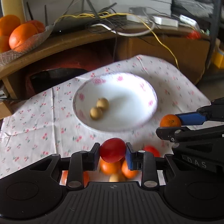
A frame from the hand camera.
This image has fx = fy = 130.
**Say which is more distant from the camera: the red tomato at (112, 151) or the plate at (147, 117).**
the plate

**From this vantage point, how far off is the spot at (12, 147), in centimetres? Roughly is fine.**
24 centimetres

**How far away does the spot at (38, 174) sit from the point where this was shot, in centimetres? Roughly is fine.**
6 centimetres

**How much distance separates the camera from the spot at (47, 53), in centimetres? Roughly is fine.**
28 centimetres

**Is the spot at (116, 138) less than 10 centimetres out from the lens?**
no

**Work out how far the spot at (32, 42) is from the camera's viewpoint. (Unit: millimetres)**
237 millimetres

